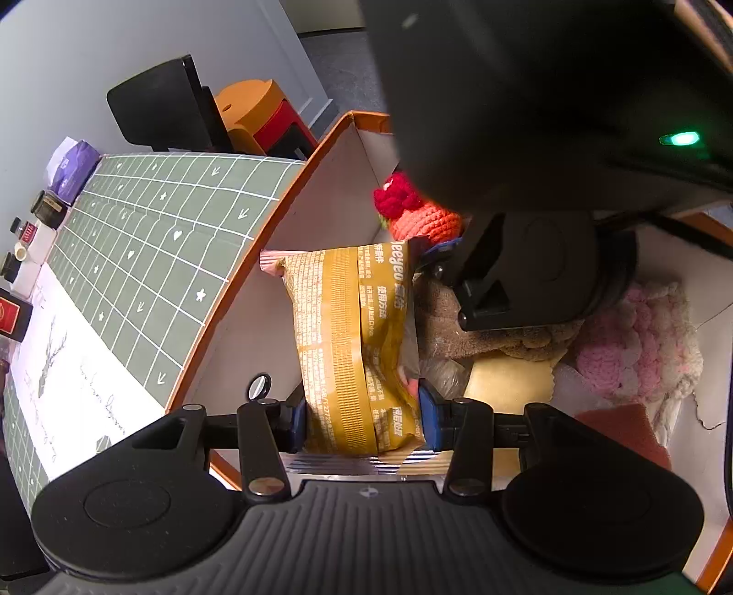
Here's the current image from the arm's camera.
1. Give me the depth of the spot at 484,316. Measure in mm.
126 millimetres
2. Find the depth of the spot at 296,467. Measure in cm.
12 centimetres
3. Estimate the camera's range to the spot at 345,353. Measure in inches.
5 inches
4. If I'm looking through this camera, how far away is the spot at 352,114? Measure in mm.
189 millimetres
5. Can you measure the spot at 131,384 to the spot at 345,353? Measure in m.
0.33 metres
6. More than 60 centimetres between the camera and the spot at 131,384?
no
